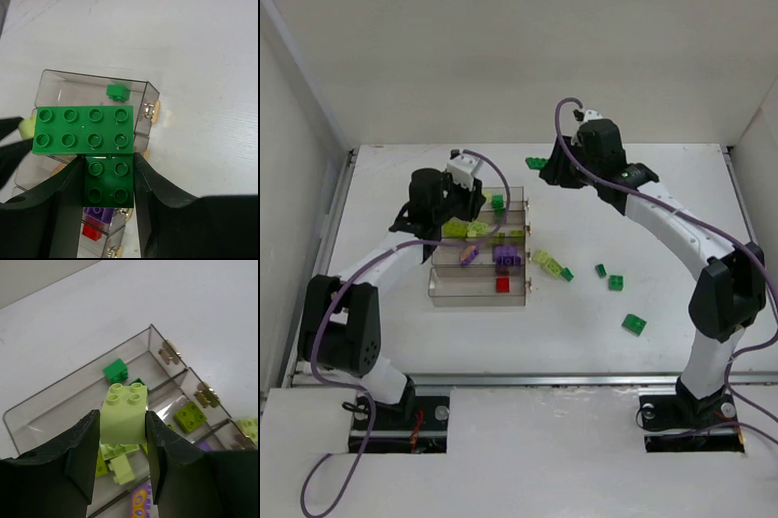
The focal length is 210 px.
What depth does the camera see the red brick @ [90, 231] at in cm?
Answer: 37 cm
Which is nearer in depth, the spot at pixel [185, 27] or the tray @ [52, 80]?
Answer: the spot at pixel [185, 27]
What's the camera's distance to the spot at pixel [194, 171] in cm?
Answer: 33 cm
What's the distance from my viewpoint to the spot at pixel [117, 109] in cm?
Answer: 13 cm
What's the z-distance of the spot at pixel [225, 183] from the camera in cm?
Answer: 31 cm
